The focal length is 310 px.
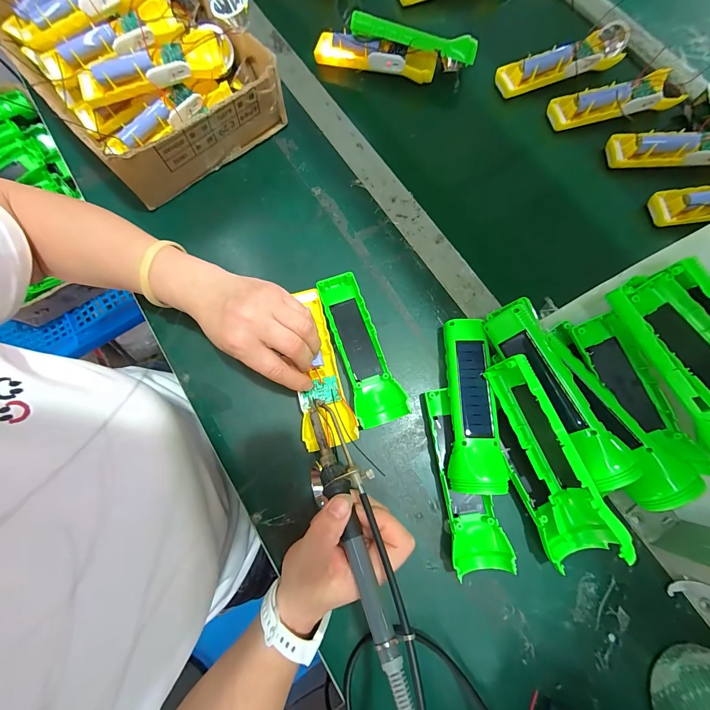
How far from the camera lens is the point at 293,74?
434 millimetres

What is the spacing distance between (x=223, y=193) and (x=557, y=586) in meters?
0.556

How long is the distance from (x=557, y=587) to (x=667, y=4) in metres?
0.812

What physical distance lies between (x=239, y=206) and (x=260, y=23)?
0.298m

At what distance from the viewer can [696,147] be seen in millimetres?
378

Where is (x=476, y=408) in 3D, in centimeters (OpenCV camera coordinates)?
(11.3, 5.0, 29.4)

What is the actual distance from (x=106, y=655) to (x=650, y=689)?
16.35 inches

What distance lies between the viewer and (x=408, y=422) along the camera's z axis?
0.321 meters

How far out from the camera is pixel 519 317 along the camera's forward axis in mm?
282

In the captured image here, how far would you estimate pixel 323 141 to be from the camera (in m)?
0.408

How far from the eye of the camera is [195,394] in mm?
332

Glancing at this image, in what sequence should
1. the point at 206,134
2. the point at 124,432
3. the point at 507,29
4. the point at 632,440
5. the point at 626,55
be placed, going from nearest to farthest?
the point at 124,432, the point at 632,440, the point at 206,134, the point at 626,55, the point at 507,29

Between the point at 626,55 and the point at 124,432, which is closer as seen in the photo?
the point at 124,432

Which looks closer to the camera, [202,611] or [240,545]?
[202,611]

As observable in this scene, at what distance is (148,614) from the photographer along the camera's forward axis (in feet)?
0.629

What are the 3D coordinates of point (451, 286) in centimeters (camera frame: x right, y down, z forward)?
(10.9, -7.7, 35.6)

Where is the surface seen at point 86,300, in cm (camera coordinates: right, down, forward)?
(-47.9, -9.6, 56.0)

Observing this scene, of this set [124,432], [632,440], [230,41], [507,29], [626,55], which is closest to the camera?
[124,432]

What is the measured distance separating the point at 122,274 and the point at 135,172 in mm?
124

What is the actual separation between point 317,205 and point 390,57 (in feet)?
0.728

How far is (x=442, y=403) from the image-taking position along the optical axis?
1.050ft

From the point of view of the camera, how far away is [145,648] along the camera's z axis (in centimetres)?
18.5

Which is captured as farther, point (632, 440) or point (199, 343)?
point (199, 343)
